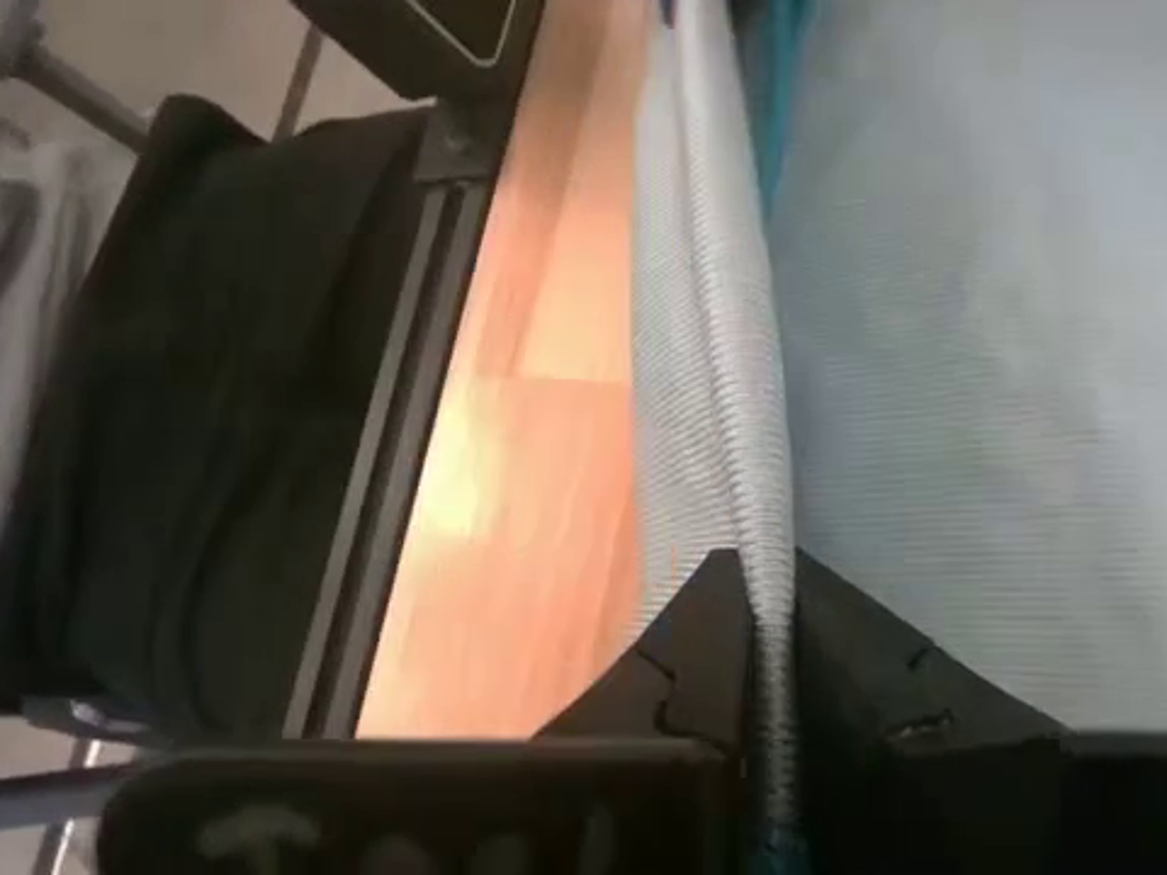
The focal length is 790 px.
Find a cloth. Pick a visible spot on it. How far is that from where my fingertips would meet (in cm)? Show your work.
Where the fingertips would meet: pixel (748, 576), depth ~ 10.9 cm
Cloth: pixel (198, 424), depth ~ 49.4 cm
Forward = object depth - fingertip depth = 49.4 - 10.9 = 38.5 cm
Right of the fingertips ~ -30.9 cm
Down from the fingertips ~ -3.0 cm
Straight-line distance = sqrt(forward**2 + right**2 + down**2) = sqrt(38.5**2 + (-30.9)**2 + (-3.0)**2) = 49.5 cm
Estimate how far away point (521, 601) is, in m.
0.16
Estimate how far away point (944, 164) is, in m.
0.14
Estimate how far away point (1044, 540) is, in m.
0.12
